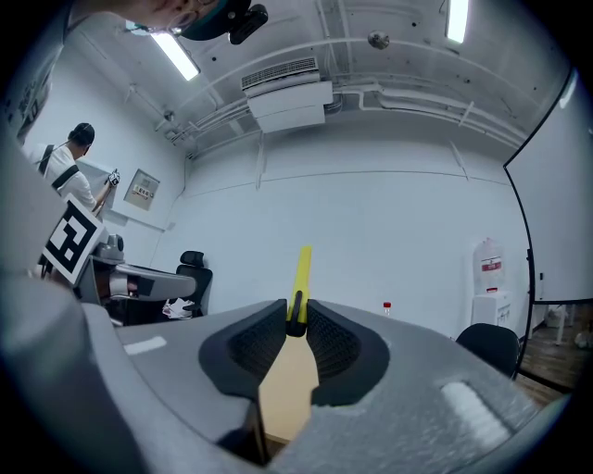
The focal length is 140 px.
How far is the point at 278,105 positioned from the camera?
1.20 meters

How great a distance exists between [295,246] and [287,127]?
1.44 meters

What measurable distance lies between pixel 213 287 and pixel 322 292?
116.0 cm

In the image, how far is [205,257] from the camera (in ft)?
4.84

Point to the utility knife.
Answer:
[300, 274]

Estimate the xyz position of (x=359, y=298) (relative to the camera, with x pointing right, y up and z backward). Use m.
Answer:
(0.481, -0.514, -0.982)

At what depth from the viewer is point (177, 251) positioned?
165.6cm

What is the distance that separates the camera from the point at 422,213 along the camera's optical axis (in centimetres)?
101.1

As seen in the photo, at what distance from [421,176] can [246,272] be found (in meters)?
2.01

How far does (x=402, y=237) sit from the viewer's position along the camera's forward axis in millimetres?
1014

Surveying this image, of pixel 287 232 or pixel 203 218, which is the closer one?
pixel 287 232

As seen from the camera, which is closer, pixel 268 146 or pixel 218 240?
pixel 218 240

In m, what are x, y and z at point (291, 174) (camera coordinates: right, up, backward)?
(-0.075, 0.643, -1.473)

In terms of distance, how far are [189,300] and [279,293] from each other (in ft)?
3.22

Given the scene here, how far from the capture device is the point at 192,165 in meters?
2.13

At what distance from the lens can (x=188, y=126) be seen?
150.4 cm

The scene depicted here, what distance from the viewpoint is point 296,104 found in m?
1.18

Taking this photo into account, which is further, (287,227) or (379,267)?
(287,227)
